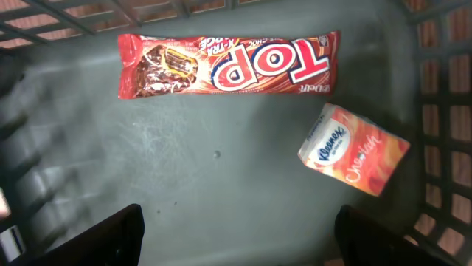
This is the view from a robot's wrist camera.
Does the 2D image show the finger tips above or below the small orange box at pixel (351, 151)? Below
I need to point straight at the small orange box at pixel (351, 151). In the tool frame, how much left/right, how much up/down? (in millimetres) Right 91 millimetres, down 24 millimetres
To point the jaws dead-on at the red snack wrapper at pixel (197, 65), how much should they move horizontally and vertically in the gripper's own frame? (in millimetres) Left 31 millimetres, up 38 millimetres
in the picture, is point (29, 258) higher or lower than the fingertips Lower
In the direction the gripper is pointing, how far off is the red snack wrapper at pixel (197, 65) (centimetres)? Around 11.9 centimetres
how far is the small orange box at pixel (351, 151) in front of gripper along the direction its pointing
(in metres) Around 0.094 metres
